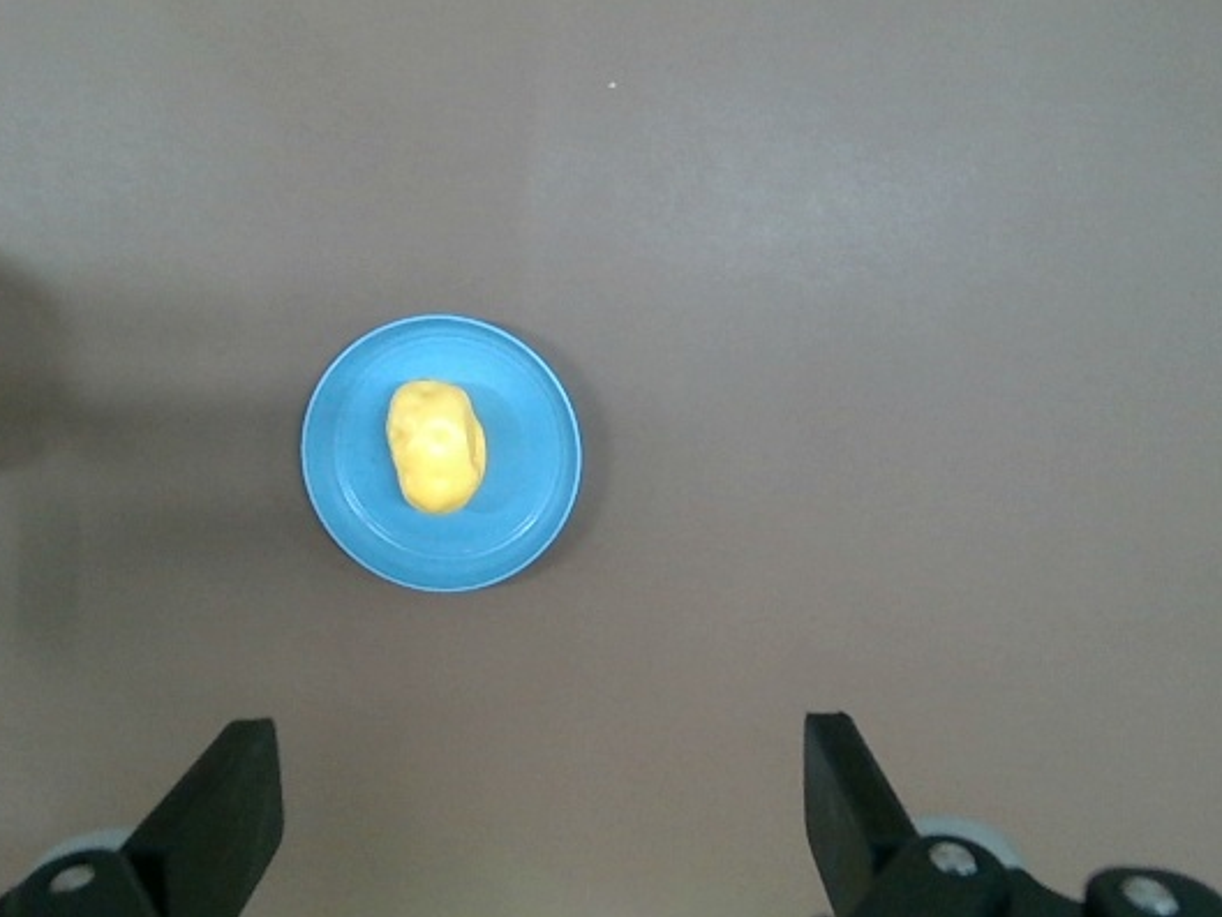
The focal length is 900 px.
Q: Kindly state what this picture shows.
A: The picture shows a yellow, potato-like object on a round blue plate, viewed from above with two dark gripper fingers at the lower edge.
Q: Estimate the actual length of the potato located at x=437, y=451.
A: 9.3 centimeters
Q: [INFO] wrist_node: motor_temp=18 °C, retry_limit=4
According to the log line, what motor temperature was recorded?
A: 18 °C
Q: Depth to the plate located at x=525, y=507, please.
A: 64.8 centimeters
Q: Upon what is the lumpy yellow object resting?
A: On the blue plate.
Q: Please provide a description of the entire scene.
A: A round blue plate holding a lumpy yellow object that resembles a potato rests on a plain grey-brown surface. Two dark gripper fingers are visible at the bottom of the view, and soft shadows fall across the left side.
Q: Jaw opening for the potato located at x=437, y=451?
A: 6.3 centimeters
